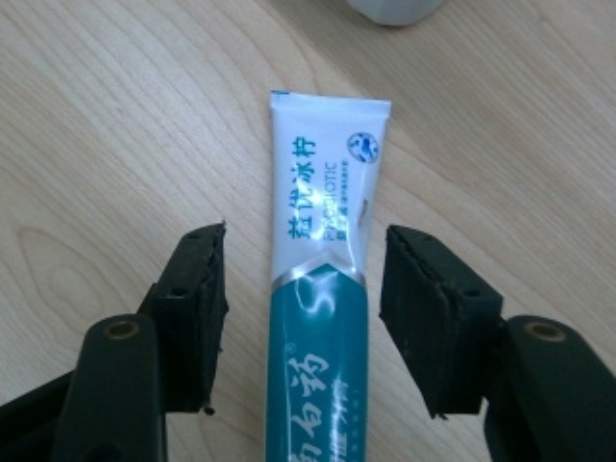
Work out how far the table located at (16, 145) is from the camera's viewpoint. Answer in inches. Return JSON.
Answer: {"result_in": 6.0}
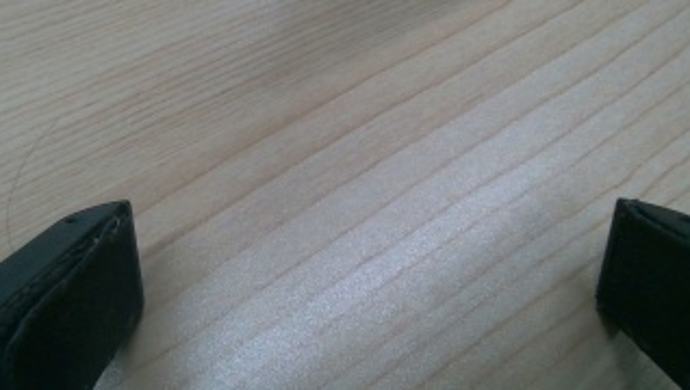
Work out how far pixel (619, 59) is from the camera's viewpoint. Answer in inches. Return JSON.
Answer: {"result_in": 5.1}
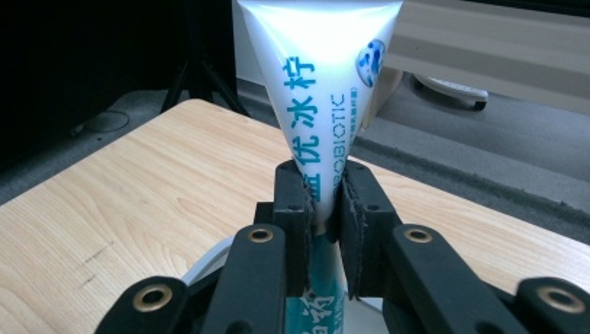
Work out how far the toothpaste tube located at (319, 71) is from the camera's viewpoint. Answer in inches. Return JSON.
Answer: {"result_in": 3.0}
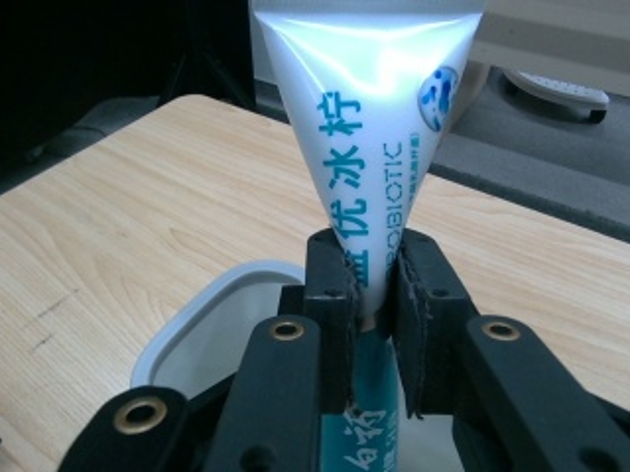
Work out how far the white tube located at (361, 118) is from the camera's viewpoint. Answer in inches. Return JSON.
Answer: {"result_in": 3.0}
